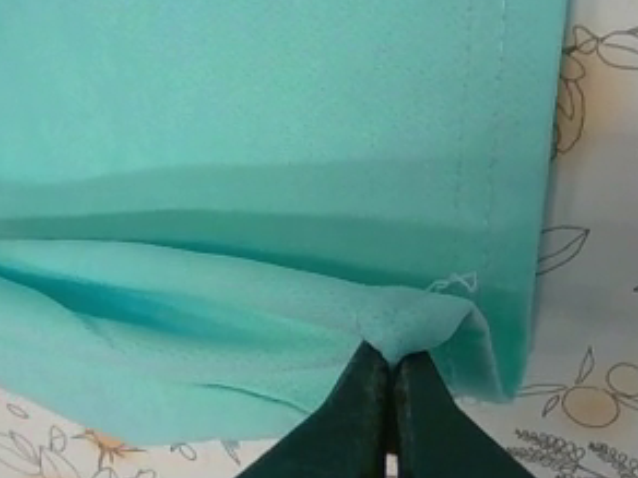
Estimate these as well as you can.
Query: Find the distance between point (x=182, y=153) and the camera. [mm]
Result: ~187 mm
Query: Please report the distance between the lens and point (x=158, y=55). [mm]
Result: ~180 mm
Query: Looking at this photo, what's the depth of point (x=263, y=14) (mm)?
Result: ~165 mm
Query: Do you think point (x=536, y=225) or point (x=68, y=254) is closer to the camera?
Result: point (x=536, y=225)
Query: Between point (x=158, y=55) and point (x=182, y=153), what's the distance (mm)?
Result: ~21 mm
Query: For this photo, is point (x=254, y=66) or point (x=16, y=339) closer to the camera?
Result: point (x=254, y=66)
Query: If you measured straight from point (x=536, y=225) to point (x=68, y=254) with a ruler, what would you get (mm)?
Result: ~113 mm
